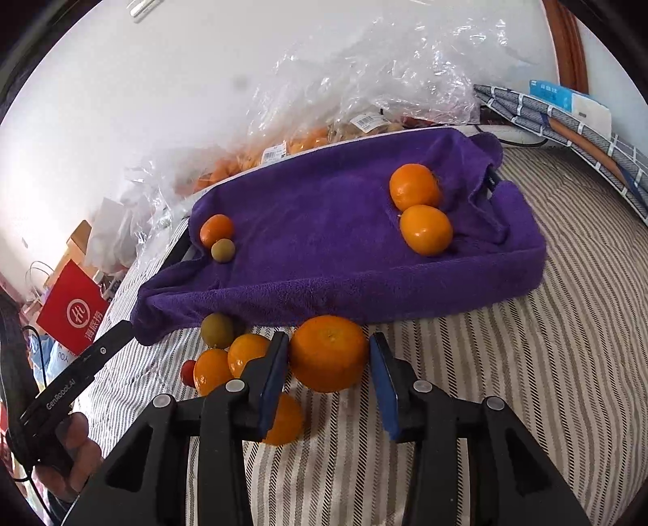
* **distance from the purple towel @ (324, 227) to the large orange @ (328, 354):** 14 centimeters
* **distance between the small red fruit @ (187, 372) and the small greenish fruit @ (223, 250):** 13 centimeters
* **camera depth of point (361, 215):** 21 centimeters
